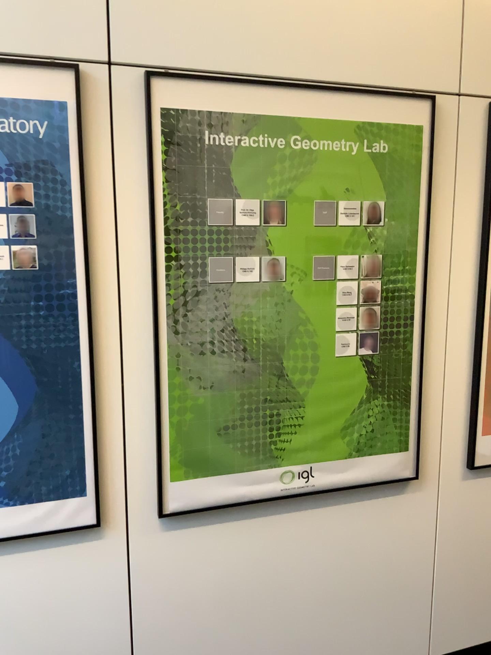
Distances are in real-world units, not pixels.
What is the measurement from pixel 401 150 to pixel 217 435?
1.08m

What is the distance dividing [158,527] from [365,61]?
1587 mm

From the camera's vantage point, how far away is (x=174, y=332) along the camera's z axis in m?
1.62

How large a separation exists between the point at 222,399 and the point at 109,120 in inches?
34.2

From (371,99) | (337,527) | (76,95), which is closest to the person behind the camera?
(76,95)

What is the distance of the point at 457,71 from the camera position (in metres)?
1.80

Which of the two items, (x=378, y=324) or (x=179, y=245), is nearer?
(x=179, y=245)

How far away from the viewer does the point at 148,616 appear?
5.70 ft

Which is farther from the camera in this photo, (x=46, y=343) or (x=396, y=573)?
(x=396, y=573)

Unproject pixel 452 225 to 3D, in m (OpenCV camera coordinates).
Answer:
(0.71, -0.33, 1.87)

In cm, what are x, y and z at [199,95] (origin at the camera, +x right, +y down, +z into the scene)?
(-13, -64, 154)

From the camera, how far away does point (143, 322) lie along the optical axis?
1.60 metres

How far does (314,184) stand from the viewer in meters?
1.68

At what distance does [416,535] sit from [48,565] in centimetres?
128

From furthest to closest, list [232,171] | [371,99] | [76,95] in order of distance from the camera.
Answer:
[371,99] → [232,171] → [76,95]

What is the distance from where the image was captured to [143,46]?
1.49 metres

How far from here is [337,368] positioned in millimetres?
1789

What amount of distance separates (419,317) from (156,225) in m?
0.95

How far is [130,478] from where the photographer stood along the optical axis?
1655 mm

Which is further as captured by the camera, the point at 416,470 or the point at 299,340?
the point at 416,470

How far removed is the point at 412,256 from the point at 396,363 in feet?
1.20

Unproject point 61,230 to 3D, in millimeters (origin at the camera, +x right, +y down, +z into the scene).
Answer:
(-493, -242, 1470)

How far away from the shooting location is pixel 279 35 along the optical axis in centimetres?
160
